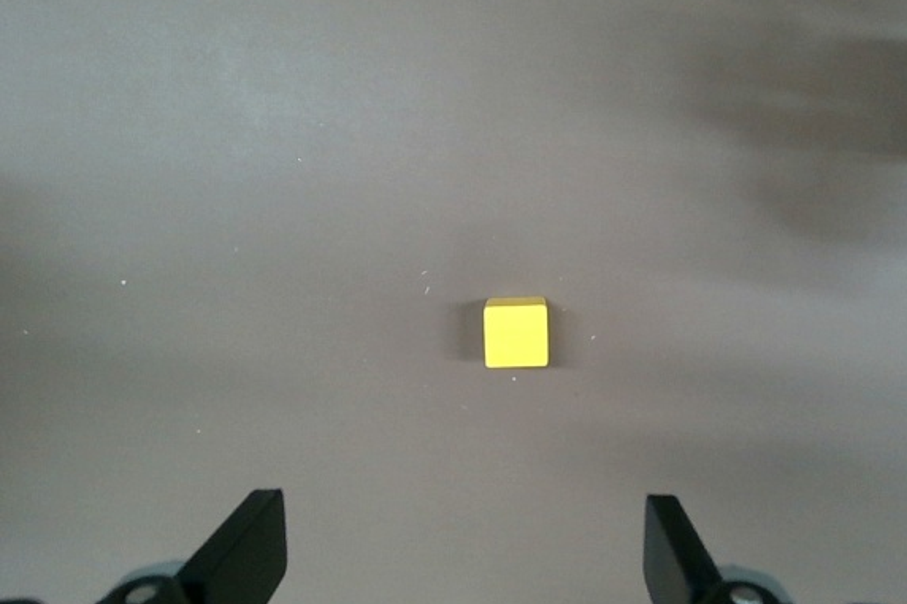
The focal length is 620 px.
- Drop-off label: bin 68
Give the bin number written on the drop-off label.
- Bin 68
- Please estimate how far the yellow block at column 516, row 333 lies ahead of the gripper tips along its pointing axis. Give it in cm.
- 32.2 cm in the pointing direction.
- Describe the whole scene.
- A single yellow block sits on a plain grey surface, with soft shadows around it and a few tiny pale specks scattered nearby. Two dark gripper fingers reach in from the bottom edge, one on the left and one on the right.
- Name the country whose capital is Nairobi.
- Kenya
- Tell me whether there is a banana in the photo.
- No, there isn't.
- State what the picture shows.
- The picture shows a yellow block on a grey surface, with two black gripper fingers at the bottom edge.
